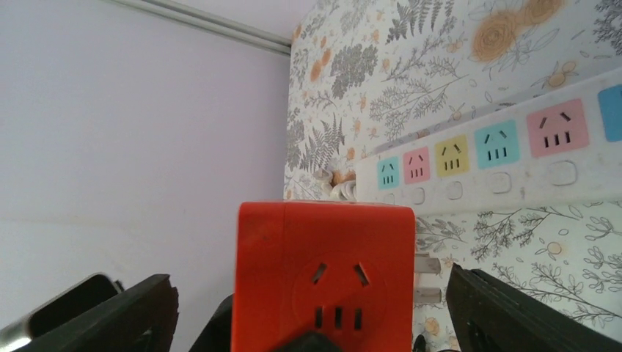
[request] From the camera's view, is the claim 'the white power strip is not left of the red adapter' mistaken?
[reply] no
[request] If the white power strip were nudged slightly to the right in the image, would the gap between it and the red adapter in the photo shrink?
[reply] no
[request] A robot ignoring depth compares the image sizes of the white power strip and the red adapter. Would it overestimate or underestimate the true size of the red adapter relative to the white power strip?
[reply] overestimate
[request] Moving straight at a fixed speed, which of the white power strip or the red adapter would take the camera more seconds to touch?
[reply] the white power strip
